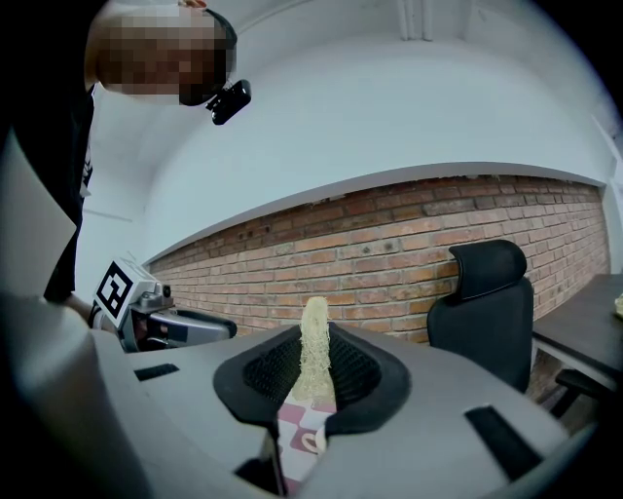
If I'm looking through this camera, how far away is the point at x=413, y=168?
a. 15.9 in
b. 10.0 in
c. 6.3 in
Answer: a
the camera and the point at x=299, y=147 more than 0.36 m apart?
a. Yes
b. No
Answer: a
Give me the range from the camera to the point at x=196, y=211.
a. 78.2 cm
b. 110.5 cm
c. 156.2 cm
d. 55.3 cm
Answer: a
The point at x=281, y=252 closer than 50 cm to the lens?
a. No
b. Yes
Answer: a
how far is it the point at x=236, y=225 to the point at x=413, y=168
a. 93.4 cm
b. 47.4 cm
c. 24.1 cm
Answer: a
